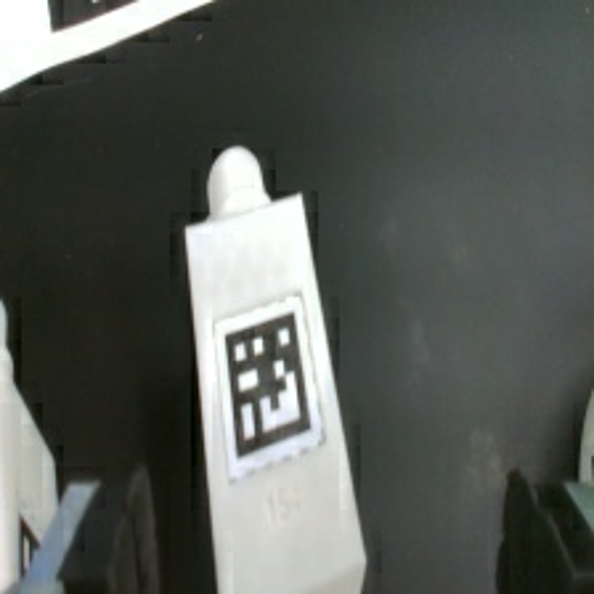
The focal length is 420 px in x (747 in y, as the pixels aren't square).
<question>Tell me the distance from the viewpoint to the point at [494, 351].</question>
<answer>Around 6.2 inches.</answer>
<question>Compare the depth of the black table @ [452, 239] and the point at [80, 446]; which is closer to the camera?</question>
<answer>The point at [80, 446] is closer.</answer>
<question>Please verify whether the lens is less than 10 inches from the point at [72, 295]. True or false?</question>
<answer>true</answer>
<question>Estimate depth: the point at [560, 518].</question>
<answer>I'd say 2.9 inches.</answer>
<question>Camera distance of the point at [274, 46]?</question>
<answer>Estimated at 7.5 inches.</answer>
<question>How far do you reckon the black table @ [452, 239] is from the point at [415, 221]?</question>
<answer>About 0.6 inches, straight-line.</answer>
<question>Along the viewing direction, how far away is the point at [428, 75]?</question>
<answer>I'd say 7.6 inches.</answer>
